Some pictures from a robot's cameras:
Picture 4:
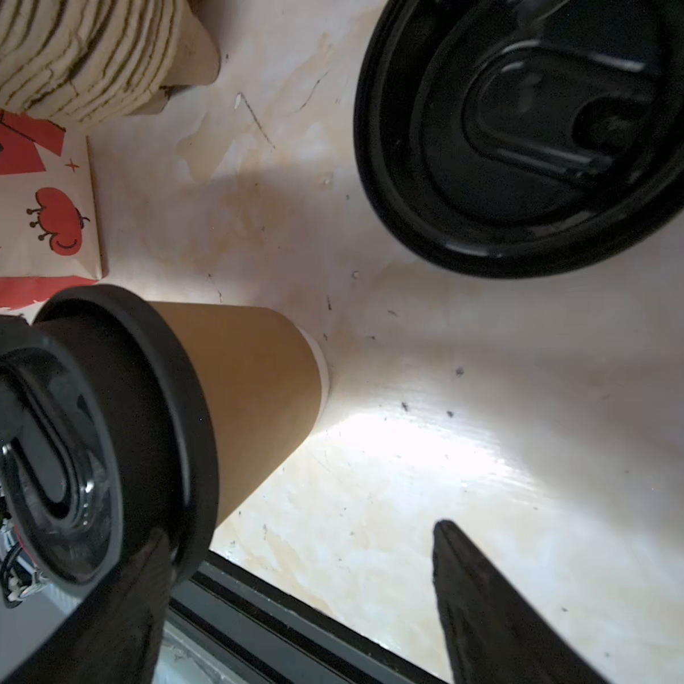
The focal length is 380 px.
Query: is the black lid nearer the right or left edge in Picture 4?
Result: right
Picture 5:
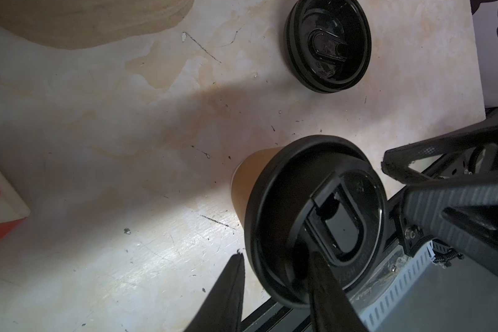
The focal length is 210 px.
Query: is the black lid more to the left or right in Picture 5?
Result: right
